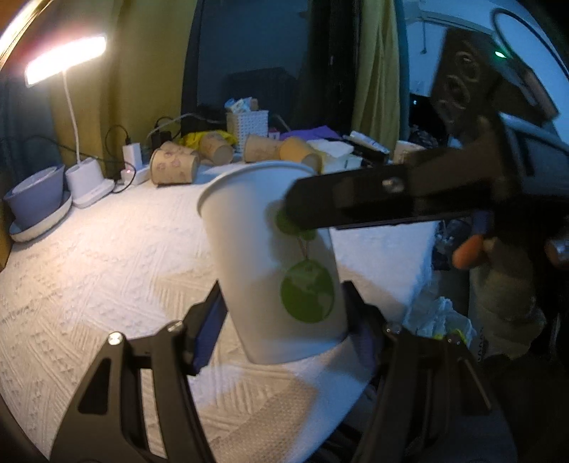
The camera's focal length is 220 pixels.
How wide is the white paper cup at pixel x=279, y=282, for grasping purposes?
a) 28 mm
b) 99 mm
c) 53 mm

c

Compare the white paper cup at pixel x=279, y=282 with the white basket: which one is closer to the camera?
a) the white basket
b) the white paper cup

b

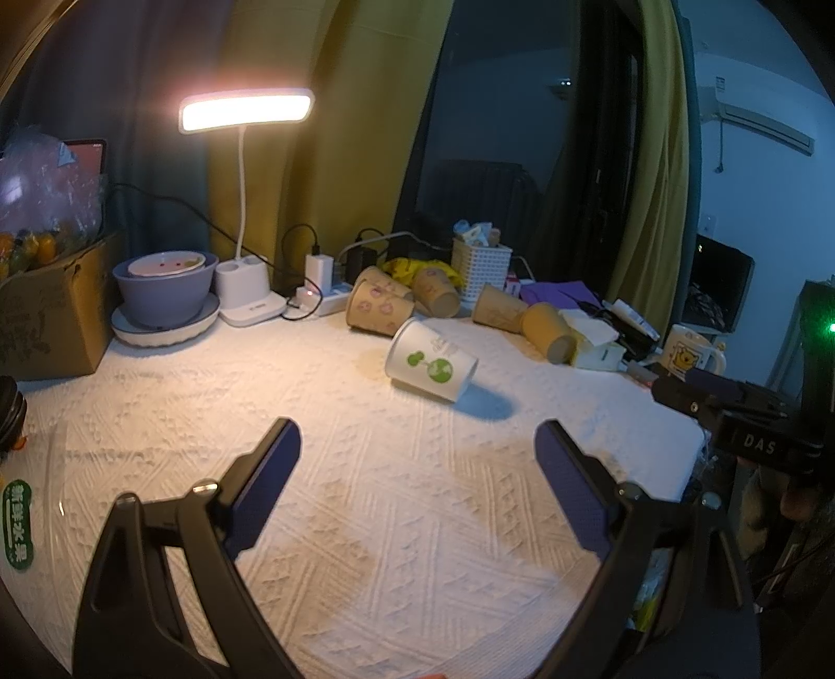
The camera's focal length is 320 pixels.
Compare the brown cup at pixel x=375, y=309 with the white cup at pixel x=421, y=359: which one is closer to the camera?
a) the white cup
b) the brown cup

a

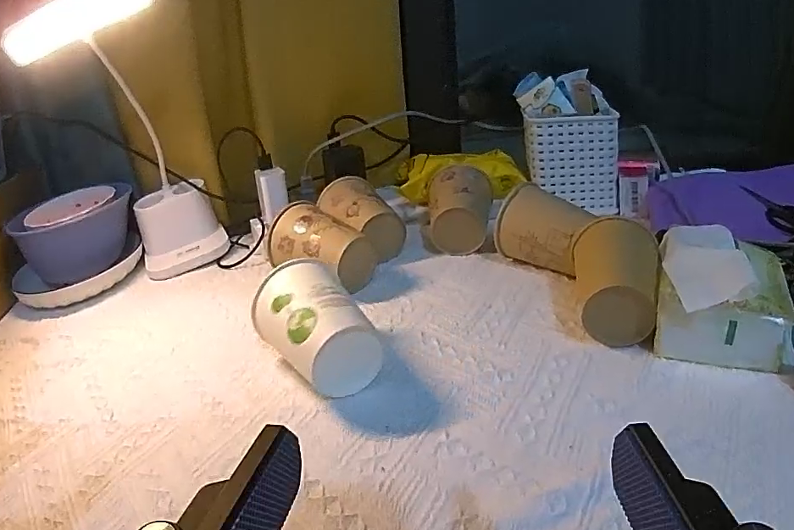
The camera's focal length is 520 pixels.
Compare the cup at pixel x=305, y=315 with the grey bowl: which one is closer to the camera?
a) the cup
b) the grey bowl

a

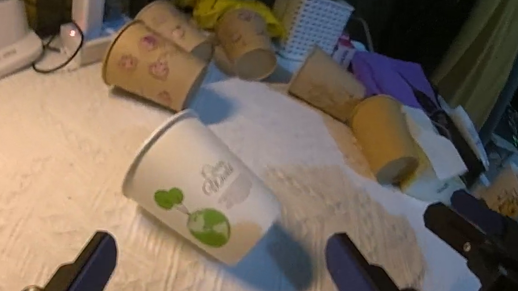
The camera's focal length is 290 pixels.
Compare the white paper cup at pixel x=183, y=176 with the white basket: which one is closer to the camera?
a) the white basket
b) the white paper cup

b

